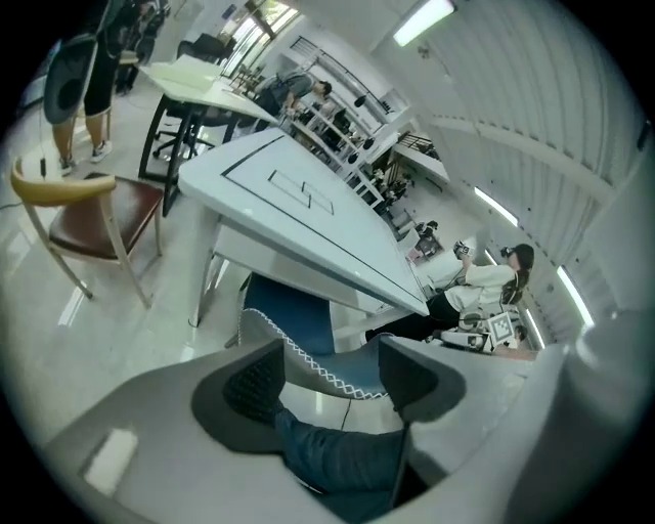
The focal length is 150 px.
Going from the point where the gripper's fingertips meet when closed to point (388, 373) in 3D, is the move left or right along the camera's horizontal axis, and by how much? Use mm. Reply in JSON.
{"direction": "right", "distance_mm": 25}

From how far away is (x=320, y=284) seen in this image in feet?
1.729

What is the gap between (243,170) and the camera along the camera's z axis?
20.7 cm

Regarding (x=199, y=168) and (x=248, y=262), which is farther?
(x=248, y=262)

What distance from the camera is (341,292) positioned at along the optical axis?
0.581 m

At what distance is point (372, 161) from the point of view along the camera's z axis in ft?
14.635

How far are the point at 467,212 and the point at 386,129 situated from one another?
3193mm

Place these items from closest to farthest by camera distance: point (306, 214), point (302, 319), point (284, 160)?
point (306, 214) → point (284, 160) → point (302, 319)

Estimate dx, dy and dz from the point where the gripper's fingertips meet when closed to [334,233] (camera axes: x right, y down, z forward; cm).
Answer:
(0.1, -11.7, 20.0)

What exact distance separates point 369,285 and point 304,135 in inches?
97.38

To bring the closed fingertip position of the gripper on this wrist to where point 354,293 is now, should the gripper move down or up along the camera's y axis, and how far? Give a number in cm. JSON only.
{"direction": "down", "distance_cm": 6.4}

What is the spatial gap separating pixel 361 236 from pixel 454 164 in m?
4.220

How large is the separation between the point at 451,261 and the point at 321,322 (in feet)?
15.373

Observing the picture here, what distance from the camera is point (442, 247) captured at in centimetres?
388.6

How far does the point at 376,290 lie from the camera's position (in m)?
0.337

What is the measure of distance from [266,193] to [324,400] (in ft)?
3.849

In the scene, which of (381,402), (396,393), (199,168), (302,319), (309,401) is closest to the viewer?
(396,393)

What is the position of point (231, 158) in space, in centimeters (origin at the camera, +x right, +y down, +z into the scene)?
(-16.2, -17.8, 20.0)

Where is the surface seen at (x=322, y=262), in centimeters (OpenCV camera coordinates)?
(-1.1, -0.5, 25.0)

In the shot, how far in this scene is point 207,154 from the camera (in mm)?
164

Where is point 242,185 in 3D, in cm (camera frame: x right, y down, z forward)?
(-12.6, -11.4, 18.9)

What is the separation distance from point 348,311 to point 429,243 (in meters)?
4.043

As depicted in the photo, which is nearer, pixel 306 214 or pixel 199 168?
pixel 199 168

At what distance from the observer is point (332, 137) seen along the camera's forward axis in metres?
2.715

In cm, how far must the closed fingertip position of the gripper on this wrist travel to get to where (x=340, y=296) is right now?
46.2

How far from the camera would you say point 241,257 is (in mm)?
361
